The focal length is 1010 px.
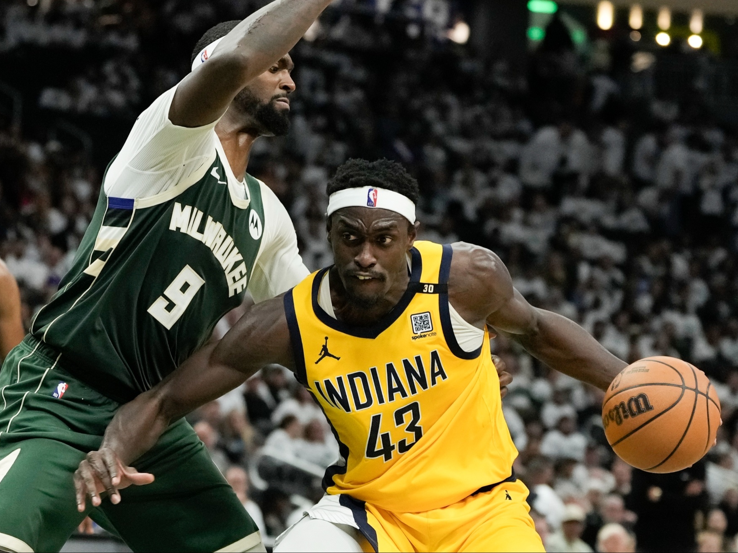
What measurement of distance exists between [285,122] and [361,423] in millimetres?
1190

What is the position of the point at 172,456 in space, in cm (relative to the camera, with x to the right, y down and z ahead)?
(-74, 68, 381)

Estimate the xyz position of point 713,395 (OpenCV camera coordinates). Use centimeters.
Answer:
(125, 43, 366)

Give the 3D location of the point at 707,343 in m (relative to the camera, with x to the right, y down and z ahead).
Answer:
(4.94, 0.98, 14.71)

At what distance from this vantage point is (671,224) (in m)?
17.4

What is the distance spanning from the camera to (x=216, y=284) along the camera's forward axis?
3.71 metres

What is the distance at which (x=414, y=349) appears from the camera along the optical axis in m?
3.46

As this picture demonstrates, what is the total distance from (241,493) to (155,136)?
196 inches

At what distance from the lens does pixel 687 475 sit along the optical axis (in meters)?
9.61

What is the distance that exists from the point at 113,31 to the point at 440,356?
46.6 ft

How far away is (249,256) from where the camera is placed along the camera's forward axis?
3851 mm

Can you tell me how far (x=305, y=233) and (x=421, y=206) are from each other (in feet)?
9.66

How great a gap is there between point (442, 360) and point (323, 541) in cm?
73

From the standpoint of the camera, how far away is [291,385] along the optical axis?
35.3ft

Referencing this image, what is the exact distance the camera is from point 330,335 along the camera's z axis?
3511 mm

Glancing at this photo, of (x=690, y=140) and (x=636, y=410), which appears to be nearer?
(x=636, y=410)

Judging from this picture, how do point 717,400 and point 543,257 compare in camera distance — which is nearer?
point 717,400

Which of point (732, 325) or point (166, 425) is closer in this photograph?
point (166, 425)

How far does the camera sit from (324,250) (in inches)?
518

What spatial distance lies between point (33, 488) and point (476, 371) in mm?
1536

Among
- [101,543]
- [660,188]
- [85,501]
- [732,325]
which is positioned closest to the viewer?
[85,501]

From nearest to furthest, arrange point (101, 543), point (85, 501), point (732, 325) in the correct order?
point (85, 501)
point (101, 543)
point (732, 325)

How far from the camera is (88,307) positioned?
11.7 ft
